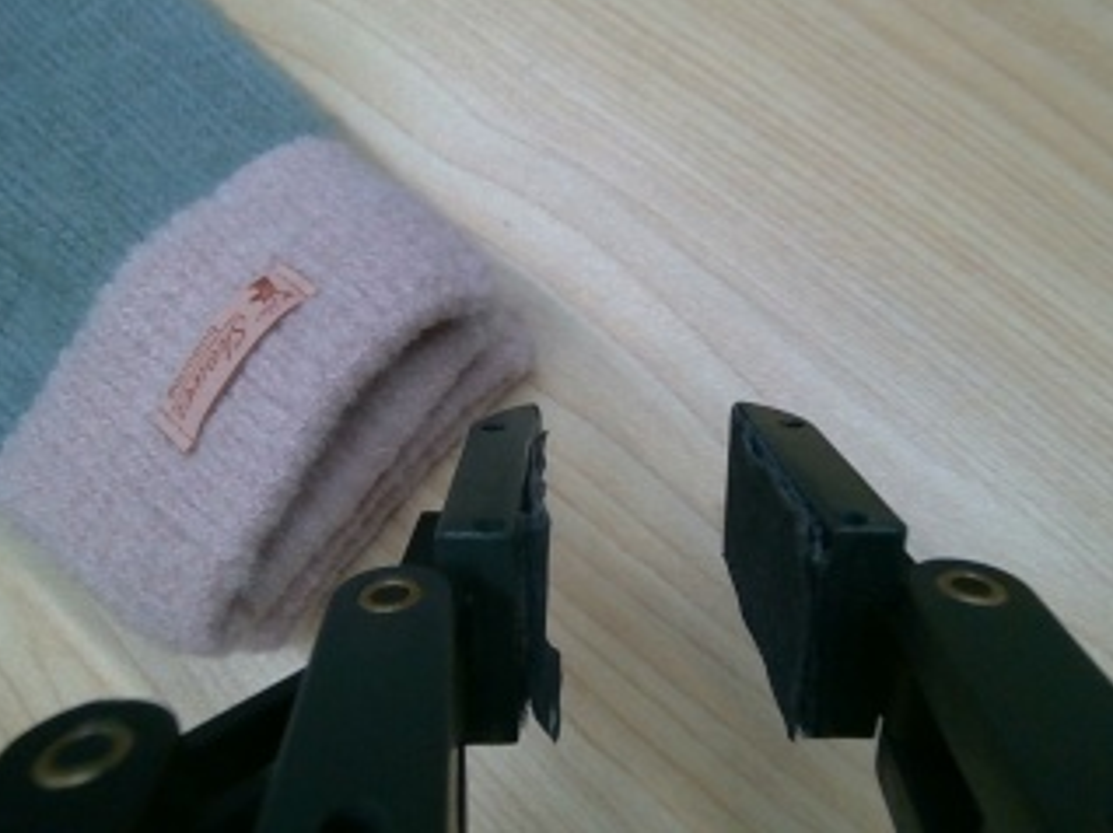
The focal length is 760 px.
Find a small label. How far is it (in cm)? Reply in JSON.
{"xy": [232, 351], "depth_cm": 11.6}
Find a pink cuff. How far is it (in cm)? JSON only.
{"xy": [253, 414], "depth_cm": 11.4}
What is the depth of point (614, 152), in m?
0.172
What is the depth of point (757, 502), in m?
0.091
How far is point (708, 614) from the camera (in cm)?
14.3
